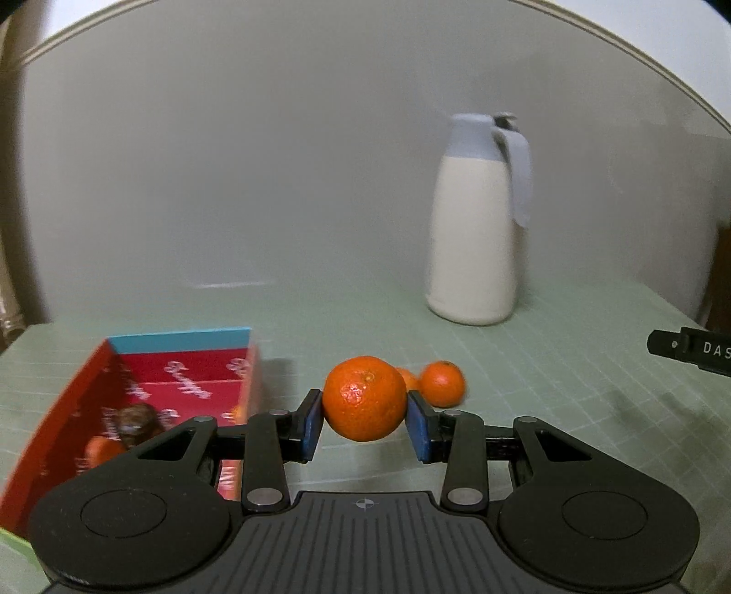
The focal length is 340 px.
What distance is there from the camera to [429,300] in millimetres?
463

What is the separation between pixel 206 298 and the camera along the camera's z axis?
502 millimetres

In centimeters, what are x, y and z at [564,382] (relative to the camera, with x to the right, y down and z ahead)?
(21.0, 7.0, 31.0)

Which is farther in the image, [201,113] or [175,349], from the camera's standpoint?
[201,113]

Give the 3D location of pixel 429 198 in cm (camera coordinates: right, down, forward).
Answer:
(9.7, -17.6, 48.5)

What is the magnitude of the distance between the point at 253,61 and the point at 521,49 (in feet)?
1.39

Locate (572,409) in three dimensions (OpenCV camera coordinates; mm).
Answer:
(197, 89, 273)

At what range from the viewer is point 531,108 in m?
0.44

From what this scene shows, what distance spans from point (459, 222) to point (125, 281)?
0.52m

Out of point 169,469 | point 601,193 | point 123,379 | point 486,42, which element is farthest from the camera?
point 601,193

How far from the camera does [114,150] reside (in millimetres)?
378

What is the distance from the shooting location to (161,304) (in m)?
0.49

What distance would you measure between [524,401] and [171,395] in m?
0.34

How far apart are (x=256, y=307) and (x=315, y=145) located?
248 mm

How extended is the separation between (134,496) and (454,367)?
0.27 meters

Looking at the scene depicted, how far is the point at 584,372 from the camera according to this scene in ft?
1.06

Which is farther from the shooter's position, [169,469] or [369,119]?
[369,119]

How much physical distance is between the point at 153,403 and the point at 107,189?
1.235ft

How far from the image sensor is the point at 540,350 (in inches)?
14.54

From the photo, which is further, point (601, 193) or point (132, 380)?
point (601, 193)

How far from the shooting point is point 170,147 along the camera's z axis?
0.40m

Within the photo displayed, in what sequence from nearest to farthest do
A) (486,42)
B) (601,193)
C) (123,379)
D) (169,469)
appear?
1. (169,469)
2. (123,379)
3. (486,42)
4. (601,193)

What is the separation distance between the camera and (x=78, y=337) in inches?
14.72
